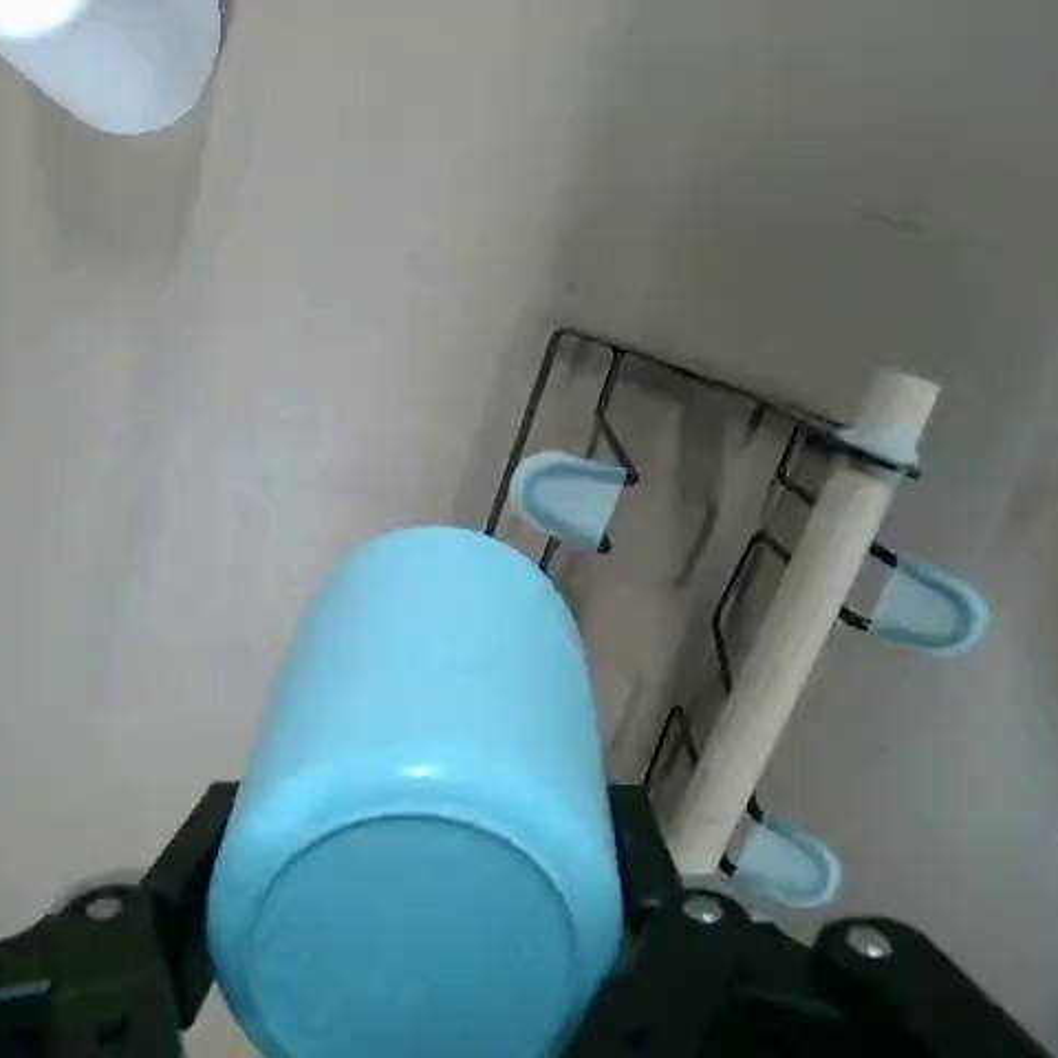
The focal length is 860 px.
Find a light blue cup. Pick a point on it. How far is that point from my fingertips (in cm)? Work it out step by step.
Where the fingertips would meet: at (432, 818), depth ≈ 15.6 cm
Light blue cup: at (417, 891), depth ≈ 10.9 cm
Forward = object depth − fingertip depth = 10.9 − 15.6 = -4.7 cm
Right of the fingertips ≈ 0.1 cm
Down from the fingertips ≈ -0.6 cm
Total distance = √(forward² + right² + down²) = √((-4.7)² + 0.1² + (-0.6)²) = 4.7 cm
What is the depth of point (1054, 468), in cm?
35.4
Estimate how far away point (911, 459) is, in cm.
17.6
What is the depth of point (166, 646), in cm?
38.0
